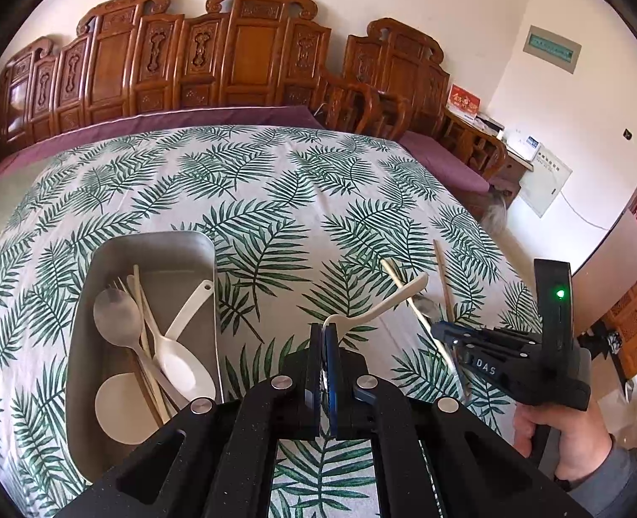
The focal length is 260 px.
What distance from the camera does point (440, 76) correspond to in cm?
115.5

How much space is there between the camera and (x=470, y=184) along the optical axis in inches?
38.26

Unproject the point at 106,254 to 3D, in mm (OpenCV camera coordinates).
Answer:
(-197, -6, 181)

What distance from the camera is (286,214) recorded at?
342 mm

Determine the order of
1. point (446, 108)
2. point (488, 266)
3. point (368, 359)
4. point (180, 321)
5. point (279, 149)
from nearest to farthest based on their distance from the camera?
point (180, 321) < point (368, 359) < point (488, 266) < point (279, 149) < point (446, 108)

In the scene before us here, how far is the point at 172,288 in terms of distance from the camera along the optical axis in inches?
8.83

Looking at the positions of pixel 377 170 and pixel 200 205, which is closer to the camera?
pixel 200 205

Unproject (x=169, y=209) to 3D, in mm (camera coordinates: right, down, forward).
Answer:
(-199, -67, 302)

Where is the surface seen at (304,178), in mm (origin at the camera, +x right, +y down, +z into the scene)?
(-24, -134, 418)

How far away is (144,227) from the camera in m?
0.271

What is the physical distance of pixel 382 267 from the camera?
1.038 ft

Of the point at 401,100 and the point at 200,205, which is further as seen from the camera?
the point at 401,100

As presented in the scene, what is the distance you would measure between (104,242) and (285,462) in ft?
0.791

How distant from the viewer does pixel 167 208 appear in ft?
0.993

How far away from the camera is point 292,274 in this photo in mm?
276

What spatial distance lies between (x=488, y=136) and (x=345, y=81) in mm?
810

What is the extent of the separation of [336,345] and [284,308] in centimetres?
14.7

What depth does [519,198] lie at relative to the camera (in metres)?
1.368

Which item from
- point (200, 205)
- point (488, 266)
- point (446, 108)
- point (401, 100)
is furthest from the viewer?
point (446, 108)

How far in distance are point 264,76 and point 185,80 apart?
36.9 cm

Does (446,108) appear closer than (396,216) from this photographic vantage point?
No

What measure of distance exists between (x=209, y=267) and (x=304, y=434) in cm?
20.4

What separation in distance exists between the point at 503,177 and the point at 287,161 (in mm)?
1461
